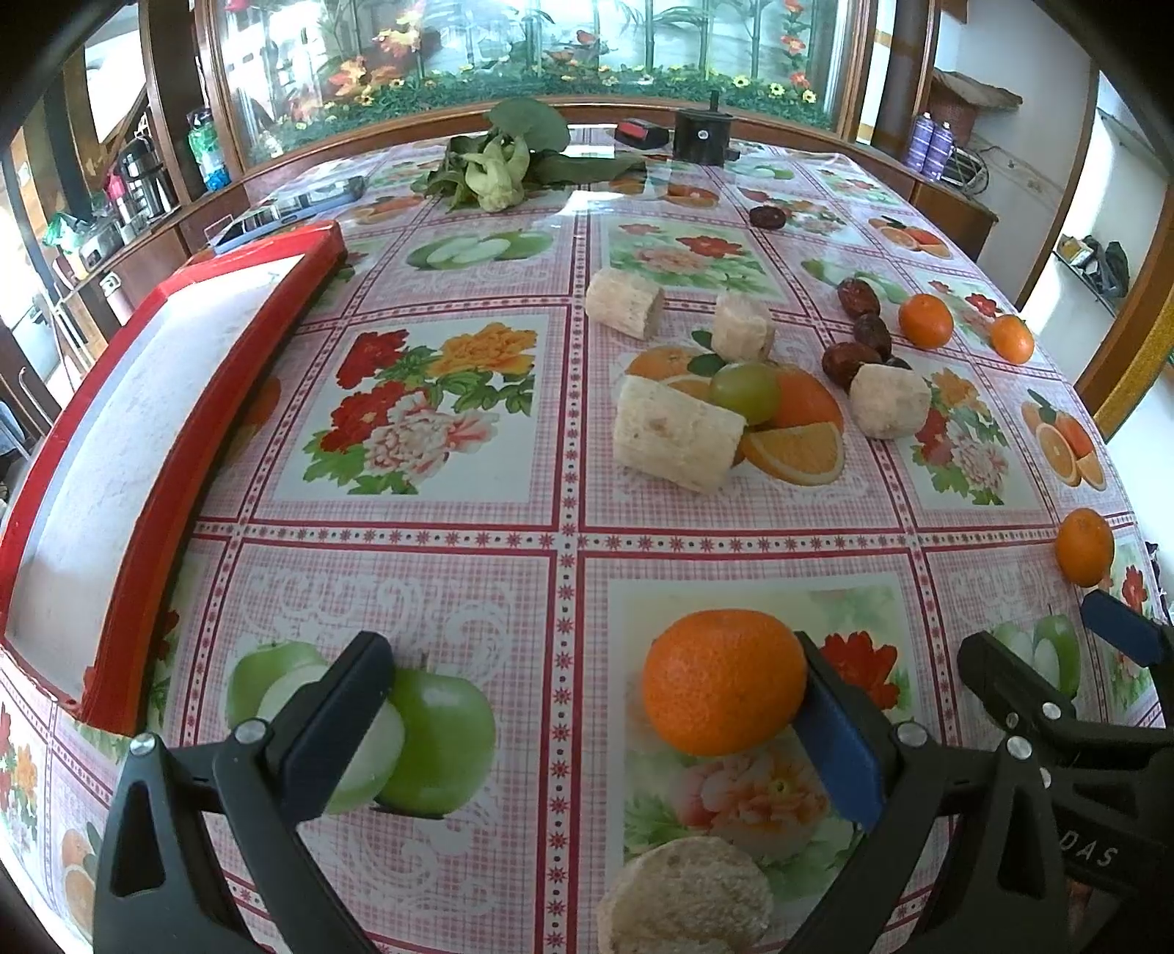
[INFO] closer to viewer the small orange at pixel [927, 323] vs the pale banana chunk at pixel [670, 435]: pale banana chunk
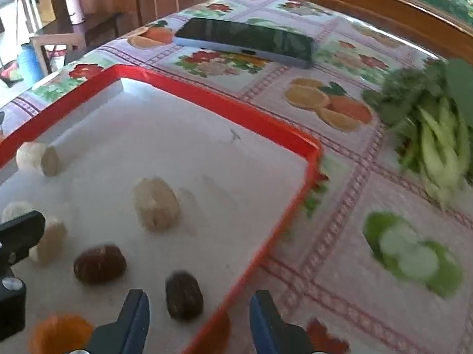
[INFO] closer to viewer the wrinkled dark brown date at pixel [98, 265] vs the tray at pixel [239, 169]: wrinkled dark brown date
